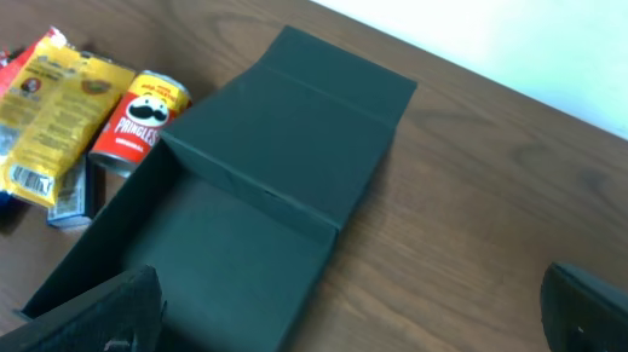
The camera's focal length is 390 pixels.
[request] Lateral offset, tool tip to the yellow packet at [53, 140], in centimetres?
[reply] 29.4cm left.
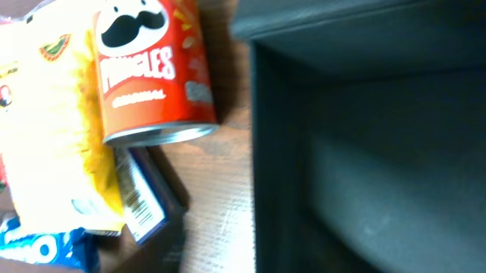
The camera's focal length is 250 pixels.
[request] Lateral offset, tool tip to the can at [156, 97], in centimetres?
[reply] 4.2cm left.
